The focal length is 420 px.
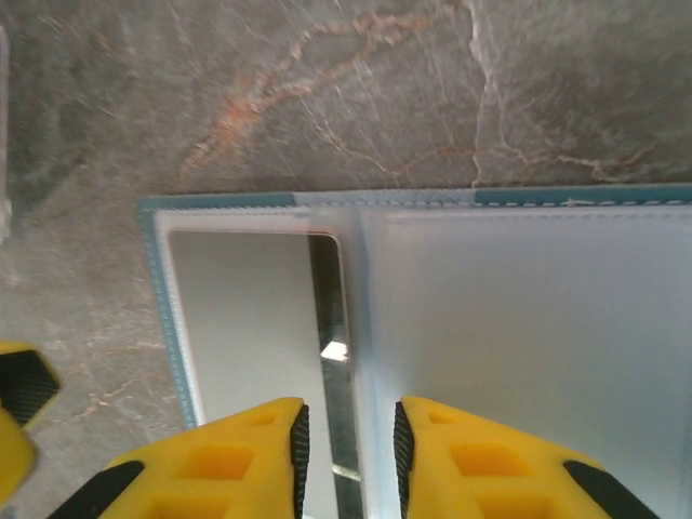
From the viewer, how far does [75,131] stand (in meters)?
0.141

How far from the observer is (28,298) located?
0.191m

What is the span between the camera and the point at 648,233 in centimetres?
7.2

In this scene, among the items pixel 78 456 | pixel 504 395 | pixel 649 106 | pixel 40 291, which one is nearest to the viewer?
pixel 649 106

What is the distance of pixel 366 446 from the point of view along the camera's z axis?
0.360ft

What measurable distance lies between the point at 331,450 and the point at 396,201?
0.230 ft

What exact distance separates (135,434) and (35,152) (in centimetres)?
11.9

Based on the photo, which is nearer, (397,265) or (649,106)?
(649,106)

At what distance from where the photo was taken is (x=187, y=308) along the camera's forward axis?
5.09 inches

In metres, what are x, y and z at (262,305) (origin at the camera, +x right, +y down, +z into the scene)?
(-0.024, 0.013, 0.114)

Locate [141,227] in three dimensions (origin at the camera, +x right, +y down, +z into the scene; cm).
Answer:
(-6.9, -0.9, 13.8)

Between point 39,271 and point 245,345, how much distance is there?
0.395 ft

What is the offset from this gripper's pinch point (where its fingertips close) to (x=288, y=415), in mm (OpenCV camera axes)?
(-12, -5, -14)

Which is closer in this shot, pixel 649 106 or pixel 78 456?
pixel 649 106

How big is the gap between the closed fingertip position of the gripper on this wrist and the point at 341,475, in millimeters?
33

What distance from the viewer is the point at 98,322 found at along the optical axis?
0.548 feet

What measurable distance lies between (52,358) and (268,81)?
0.178 metres

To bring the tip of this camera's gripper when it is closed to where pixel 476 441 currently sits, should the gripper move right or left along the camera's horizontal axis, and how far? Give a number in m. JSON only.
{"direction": "right", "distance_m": 0.020}

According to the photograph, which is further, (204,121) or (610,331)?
(204,121)

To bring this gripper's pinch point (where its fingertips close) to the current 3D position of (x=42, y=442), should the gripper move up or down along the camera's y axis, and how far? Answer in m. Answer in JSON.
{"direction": "down", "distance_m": 0.068}

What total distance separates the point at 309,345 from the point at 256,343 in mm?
18

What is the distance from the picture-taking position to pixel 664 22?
0.064 meters

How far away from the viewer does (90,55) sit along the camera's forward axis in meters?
0.127

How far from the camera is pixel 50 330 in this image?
0.621ft

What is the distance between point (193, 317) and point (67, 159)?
0.249ft

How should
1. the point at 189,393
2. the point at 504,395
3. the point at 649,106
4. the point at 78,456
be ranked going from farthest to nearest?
1. the point at 78,456
2. the point at 189,393
3. the point at 504,395
4. the point at 649,106

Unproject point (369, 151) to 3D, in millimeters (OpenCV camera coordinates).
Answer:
(4, -23, 93)
